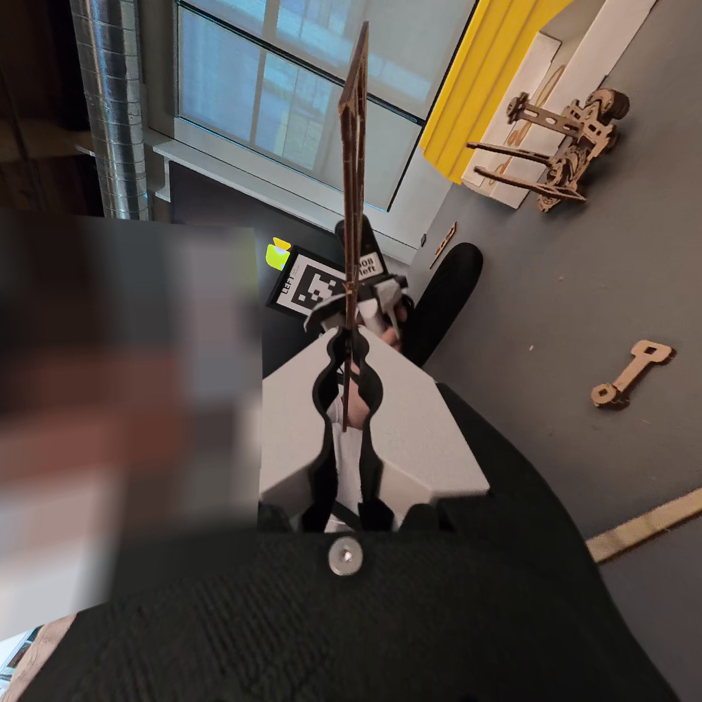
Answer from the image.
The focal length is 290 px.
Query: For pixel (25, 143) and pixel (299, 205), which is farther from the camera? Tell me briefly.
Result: Comparing pixel (25, 143) with pixel (299, 205), the object at greater depth is pixel (299, 205).
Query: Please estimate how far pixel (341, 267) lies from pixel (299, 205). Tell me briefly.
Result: Straight-line distance, pixel (341, 267) to pixel (299, 205): 207 cm.
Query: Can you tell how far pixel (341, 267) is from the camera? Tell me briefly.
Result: The z-distance from the camera to pixel (341, 267) is 104 cm.
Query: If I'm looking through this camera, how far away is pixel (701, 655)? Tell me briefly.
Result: Along the camera's viewing axis, pixel (701, 655) is 9 cm out.
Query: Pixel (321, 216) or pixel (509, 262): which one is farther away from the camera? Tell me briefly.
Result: Of pixel (321, 216) and pixel (509, 262), the more remote from the camera is pixel (321, 216).
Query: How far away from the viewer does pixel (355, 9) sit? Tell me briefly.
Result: The depth of pixel (355, 9) is 208 cm.
